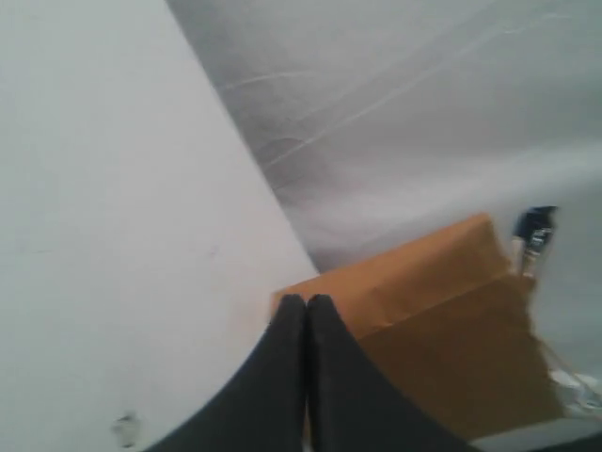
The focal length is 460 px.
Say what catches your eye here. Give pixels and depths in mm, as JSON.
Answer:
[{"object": "carton", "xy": [461, 348], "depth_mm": 463}, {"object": "bag", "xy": [442, 330], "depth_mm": 455}]

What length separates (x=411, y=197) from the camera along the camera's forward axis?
853 mm

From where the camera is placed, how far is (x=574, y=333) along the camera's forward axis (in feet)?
2.830

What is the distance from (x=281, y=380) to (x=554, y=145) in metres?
0.844

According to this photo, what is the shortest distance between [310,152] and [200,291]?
0.442m

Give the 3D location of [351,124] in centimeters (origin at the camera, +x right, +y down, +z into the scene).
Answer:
(8.9, -14.1, 81.4)

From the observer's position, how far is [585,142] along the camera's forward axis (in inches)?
30.87

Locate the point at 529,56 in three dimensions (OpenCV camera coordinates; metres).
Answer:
(0.361, -0.235, 0.740)

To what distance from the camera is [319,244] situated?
2.953ft

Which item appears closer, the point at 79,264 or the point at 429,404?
the point at 79,264

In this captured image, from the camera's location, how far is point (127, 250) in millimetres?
381

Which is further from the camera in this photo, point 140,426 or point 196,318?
point 196,318

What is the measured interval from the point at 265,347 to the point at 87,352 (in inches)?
10.34

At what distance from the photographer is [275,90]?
80.2 cm

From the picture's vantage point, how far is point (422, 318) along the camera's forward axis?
450mm

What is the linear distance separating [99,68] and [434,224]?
0.630 meters

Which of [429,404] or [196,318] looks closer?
[196,318]

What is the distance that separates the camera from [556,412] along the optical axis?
0.503 meters
